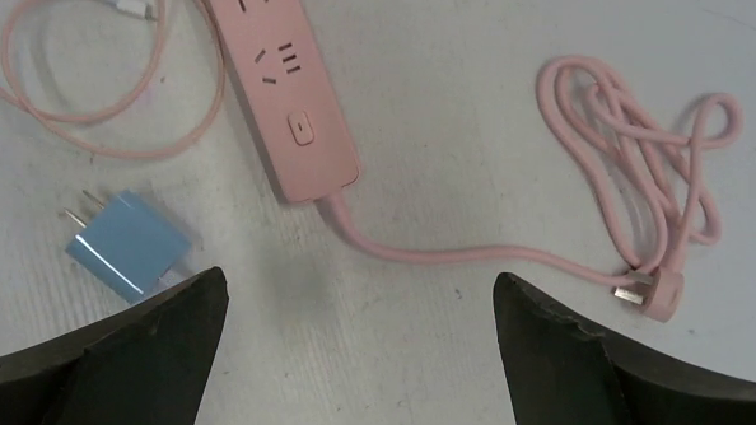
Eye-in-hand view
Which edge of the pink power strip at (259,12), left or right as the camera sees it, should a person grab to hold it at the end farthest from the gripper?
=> Left
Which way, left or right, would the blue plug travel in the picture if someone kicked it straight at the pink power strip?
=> Right
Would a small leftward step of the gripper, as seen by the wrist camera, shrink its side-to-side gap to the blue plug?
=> Yes
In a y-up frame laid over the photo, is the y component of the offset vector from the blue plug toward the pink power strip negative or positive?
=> Positive
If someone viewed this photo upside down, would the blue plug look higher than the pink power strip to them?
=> Yes
